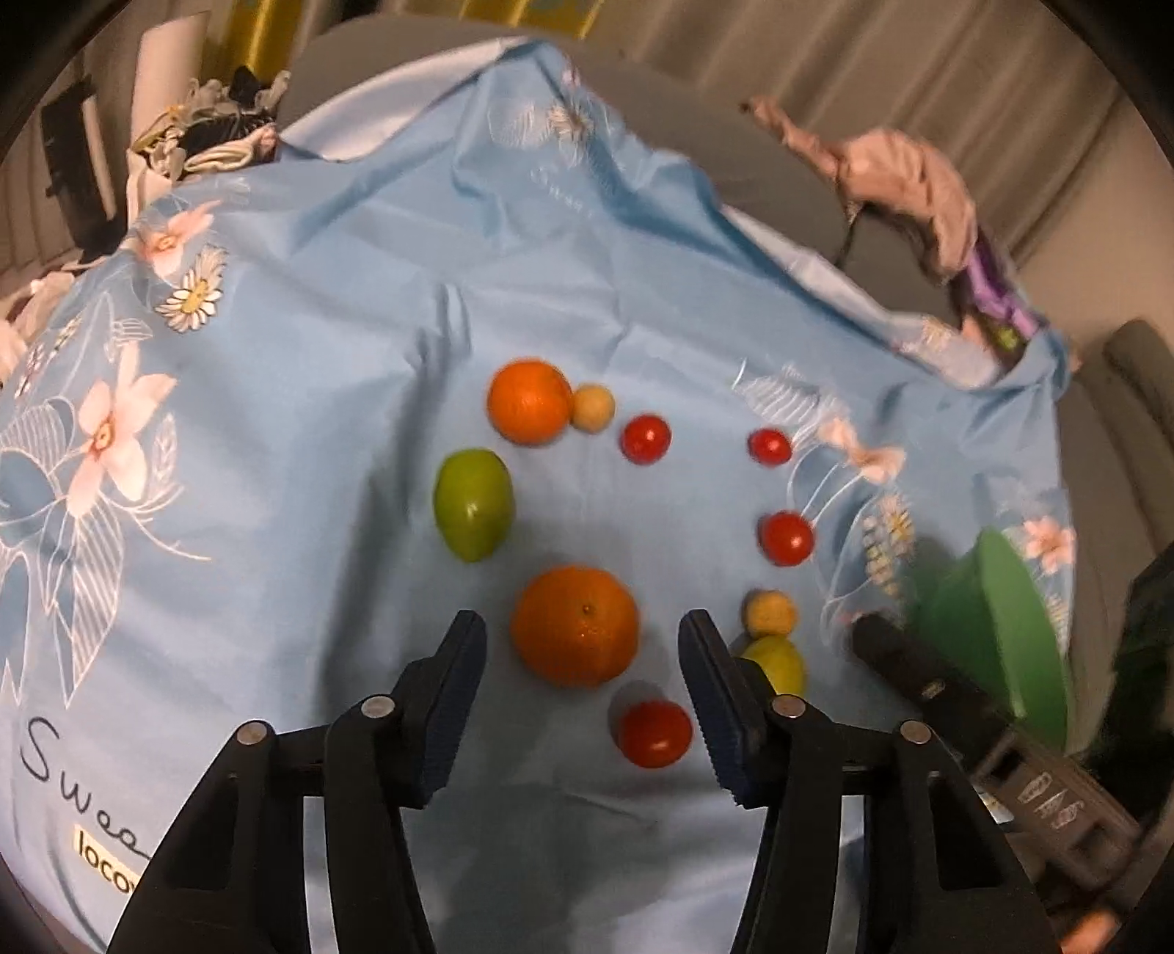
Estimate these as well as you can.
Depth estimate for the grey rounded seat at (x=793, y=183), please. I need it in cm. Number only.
42.8

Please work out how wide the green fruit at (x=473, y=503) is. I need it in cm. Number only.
3.3

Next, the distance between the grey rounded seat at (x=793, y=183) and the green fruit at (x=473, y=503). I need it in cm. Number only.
57.6

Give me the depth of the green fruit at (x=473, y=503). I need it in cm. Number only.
16.6

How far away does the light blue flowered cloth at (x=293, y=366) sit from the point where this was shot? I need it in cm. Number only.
17.8

